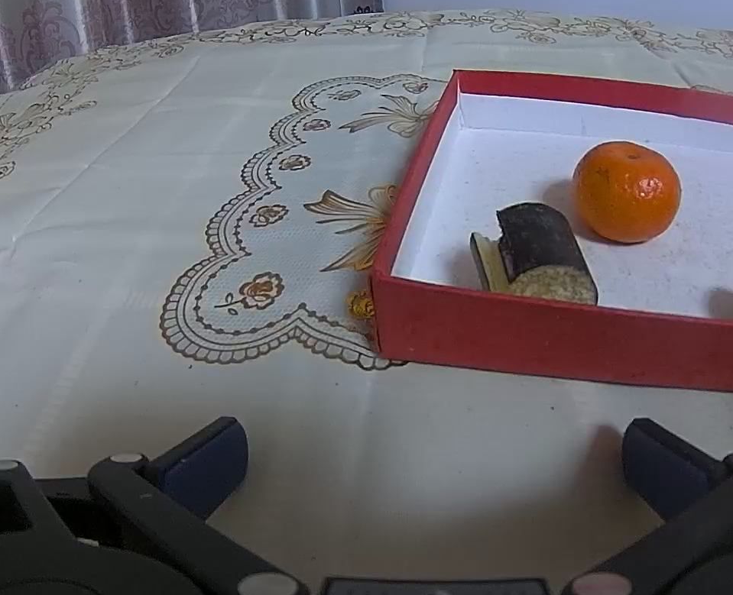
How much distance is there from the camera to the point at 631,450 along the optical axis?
4.89 inches

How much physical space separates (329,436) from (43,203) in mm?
242

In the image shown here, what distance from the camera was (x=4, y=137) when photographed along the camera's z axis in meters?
0.400

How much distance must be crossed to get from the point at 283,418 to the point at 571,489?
0.277 feet

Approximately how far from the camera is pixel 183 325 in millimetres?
202

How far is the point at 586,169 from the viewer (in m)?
0.201

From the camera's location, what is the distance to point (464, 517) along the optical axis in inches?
5.33

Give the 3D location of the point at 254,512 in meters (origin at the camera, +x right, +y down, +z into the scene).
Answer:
(-0.031, 0.057, 0.142)

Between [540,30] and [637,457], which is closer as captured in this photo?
[637,457]

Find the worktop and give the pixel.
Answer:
(108, 229)

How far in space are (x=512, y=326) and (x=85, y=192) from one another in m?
0.257

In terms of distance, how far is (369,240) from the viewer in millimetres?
231

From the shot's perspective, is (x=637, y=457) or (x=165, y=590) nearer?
(x=165, y=590)

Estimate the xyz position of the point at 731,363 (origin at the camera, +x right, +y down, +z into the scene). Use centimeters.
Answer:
(10.6, 2.0, 14.1)

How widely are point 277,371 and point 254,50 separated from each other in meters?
0.391

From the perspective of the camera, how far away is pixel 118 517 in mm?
82

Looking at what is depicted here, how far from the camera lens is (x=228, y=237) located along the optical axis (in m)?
0.244

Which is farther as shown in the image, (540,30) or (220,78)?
(540,30)
